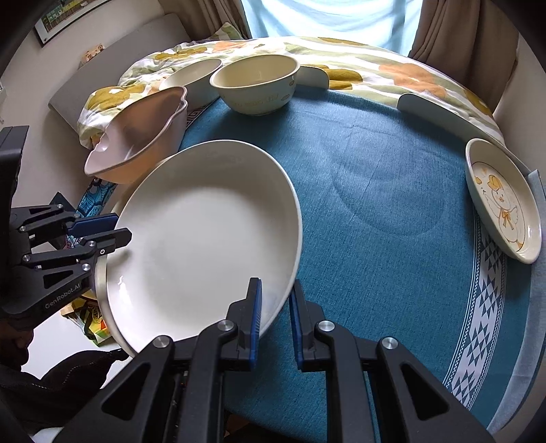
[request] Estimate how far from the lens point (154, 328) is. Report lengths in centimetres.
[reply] 12.9 cm.
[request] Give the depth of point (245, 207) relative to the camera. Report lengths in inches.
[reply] 6.1 in.
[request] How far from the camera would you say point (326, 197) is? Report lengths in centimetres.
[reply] 18.1 cm.
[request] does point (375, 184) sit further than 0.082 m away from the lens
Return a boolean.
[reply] True
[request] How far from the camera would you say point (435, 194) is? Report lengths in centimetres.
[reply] 16.6 cm.
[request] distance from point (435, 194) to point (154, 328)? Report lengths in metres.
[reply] 0.282 m.
